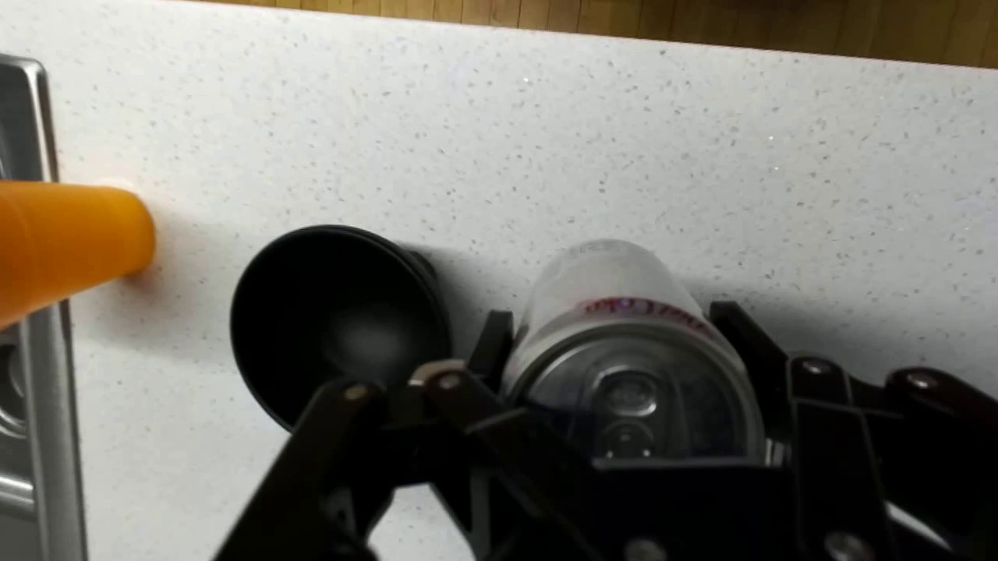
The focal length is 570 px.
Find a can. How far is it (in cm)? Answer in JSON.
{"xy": [625, 367], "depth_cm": 11.5}
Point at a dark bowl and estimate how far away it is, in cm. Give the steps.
Position in the image: (337, 318)
Opposite edges: (234, 352), (433, 275)
Span in pixels = sqrt((433 - 234)^2 + (352 - 275)^2) = 213 px
True span ≈ 11.6 cm
Depth = focal length * true span / span in pixels = 570 * 11.6 / 213 = 31.0 cm
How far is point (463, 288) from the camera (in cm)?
34.2
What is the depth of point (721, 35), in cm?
106.5
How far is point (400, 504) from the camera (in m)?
0.12
